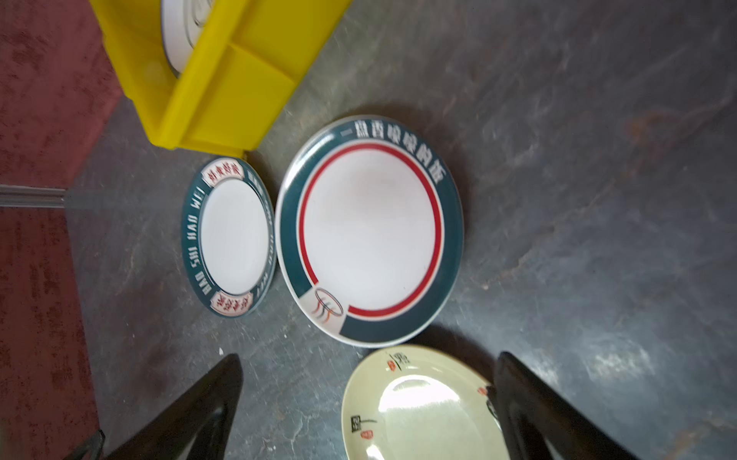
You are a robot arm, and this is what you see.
nearer the camera? the point at (134, 316) or the point at (204, 120)
the point at (204, 120)
What depth does the camera see the point at (505, 270) at?
18.1 centimetres
What distance separates the point at (352, 100) from the camera?
23.9 centimetres
Could you estimate how far the point at (225, 423) is from the camera?
8.6 centimetres
For the point at (621, 89) and the point at (481, 52), whose distance to the camera is larger?
the point at (481, 52)
